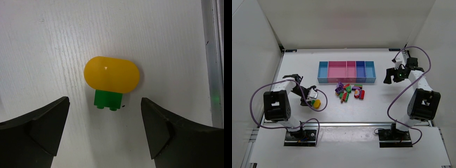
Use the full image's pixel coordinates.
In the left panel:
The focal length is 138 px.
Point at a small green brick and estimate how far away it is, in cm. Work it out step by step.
Position in the image: (108, 99)
Endpoints: (94, 98), (120, 102)
Span in the image = sqrt((120 - 94)**2 + (102 - 98)**2) = 26 px
Actual span ~ 3.2 cm
Depth = focal length * actual span / span in the image = 138 * 3.2 / 26 = 17.0 cm
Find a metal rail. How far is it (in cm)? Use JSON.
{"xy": [215, 63], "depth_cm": 17.9}
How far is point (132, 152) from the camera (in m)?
0.205
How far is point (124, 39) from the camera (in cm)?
17.9
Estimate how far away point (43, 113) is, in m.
0.097
